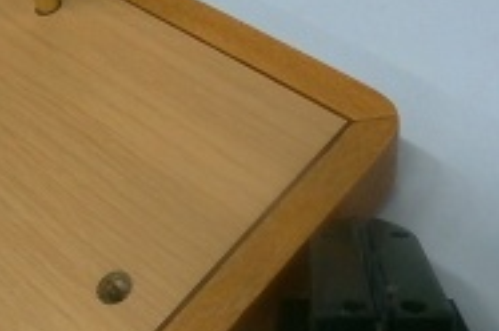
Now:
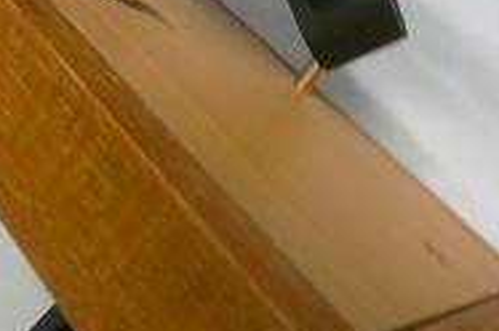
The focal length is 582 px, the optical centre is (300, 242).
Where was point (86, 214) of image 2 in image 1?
moved
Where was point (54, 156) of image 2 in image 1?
moved
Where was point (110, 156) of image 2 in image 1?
moved
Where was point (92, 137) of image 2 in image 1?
moved
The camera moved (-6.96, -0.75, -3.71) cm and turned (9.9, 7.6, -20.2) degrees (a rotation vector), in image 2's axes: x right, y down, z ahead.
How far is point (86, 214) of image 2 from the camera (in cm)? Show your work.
In image 1: it moved, so can't triangulate
Depth ≈ 5.5 cm
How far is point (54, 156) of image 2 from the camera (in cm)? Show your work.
In image 1: it moved, so can't triangulate
Depth ≈ 5.7 cm
